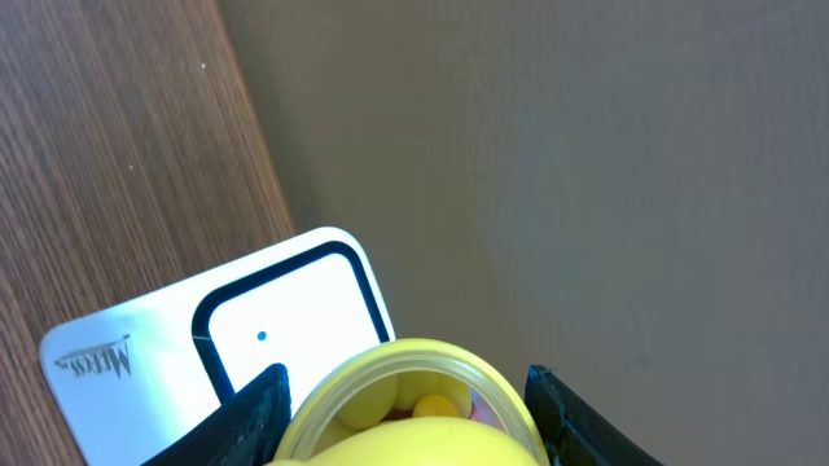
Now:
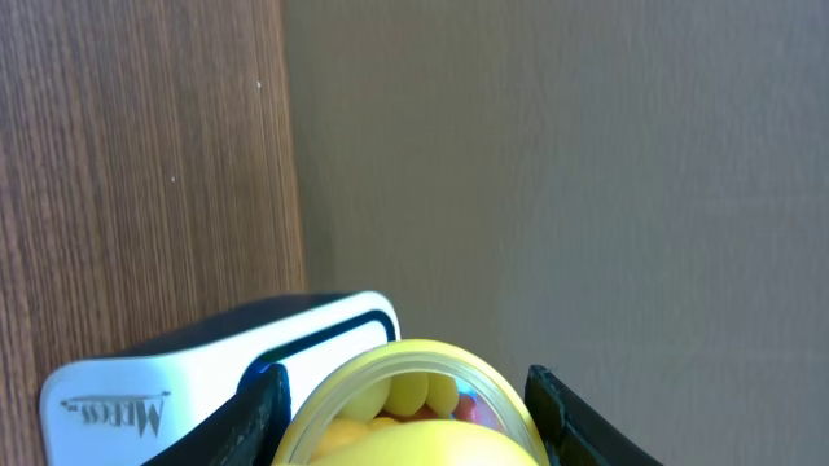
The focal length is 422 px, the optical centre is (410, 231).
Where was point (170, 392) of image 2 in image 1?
[129, 335]
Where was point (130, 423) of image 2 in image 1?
[108, 369]
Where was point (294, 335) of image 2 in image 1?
[245, 275]
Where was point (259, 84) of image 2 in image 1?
[204, 65]
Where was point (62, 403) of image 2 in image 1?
[56, 363]
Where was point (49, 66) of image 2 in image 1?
out of view
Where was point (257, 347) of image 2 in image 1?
[206, 288]
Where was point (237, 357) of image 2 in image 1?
[187, 299]
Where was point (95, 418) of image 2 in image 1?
[82, 370]
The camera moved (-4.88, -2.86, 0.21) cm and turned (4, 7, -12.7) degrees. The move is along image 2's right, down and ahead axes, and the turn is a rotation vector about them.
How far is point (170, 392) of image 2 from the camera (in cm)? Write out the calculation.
In image 1: (129, 335)
Lens distortion: small
Without the rotation = (129, 335) rotated by (-4, -7, 12.7) degrees = (20, 300)
Parallax in x = 20 - 170 = -150 px
Pixels from centre = 20 - 410 = -390 px
Depth = (focal length × move right - pixels from centre × move ahead) / parallax = (422 × (-4.88) - (-390) × 0.21) / (-150) = (-2059.36 - (-81.9)) / (-150) = -1977.46 / (-150) = 13.2 cm
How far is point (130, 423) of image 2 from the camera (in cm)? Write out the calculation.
In image 1: (108, 369)
Lens distortion: small
Without the rotation = (108, 369) rotated by (-4, -7, 12.7) degrees = (-16, 333)
Parallax in x = -16 - 130 = -146 px
Pixels from centre = -16 - 410 = -426 px
Depth = (focal length × move right - pixels from centre × move ahead) / parallax = (422 × (-4.88) - (-426) × 0.21) / (-146) = (-2059.36 - (-89.46)) / (-146) = -1969.9 / (-146) = 13.5 cm
